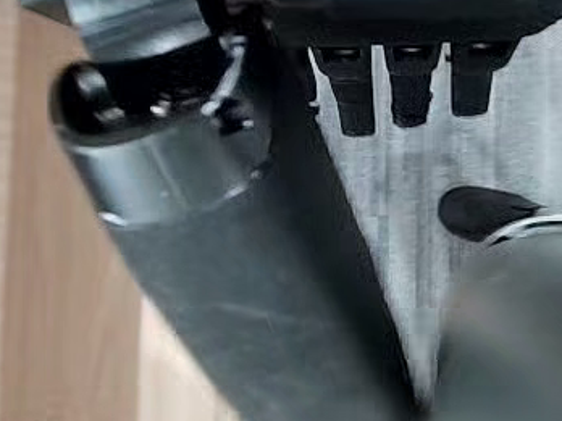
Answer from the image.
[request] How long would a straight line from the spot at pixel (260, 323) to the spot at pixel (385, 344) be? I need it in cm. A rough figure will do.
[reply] 4 cm
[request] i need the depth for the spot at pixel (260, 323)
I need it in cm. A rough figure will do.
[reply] 7 cm
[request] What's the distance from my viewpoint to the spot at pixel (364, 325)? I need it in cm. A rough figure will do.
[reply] 9 cm
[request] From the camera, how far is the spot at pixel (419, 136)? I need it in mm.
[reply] 560 mm
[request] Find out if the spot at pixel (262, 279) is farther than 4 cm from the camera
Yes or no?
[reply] yes
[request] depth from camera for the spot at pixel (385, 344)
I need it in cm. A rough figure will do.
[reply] 10 cm
